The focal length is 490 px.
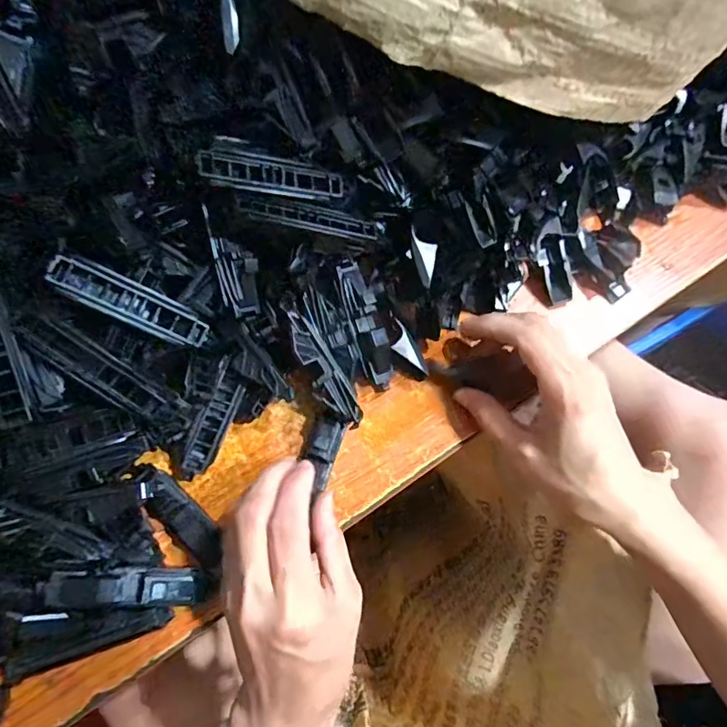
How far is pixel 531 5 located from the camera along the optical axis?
208mm

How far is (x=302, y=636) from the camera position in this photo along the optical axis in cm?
21.9

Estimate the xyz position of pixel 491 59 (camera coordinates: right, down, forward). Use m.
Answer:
(0.059, -0.141, 0.229)

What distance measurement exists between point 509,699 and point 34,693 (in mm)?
341

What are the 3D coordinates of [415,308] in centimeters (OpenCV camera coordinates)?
(3.3, -3.5, 31.1)

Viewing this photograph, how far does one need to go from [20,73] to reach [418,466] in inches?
11.15

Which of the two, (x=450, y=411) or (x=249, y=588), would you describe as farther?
(x=450, y=411)

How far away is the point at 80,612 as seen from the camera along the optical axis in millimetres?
249

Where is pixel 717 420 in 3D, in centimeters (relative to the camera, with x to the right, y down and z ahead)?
(28.2, 4.5, 39.2)

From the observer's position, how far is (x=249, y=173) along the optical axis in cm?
24.6

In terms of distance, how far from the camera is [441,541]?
638mm

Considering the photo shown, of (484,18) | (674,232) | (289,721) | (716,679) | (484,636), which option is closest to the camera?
(484,18)

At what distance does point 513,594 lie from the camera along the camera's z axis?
38.3 cm

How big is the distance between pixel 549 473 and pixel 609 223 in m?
0.20

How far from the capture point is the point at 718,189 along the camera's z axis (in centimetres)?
35.5

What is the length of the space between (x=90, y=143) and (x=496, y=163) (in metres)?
0.22

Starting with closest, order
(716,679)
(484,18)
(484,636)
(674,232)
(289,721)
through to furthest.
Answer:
1. (484,18)
2. (289,721)
3. (716,679)
4. (674,232)
5. (484,636)

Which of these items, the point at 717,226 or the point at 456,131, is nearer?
the point at 456,131

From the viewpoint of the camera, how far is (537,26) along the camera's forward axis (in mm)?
217

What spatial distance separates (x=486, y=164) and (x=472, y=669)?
39.0 cm

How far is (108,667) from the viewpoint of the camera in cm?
26.5

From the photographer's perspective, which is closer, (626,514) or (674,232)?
(626,514)

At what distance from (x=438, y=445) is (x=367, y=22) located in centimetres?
22.3
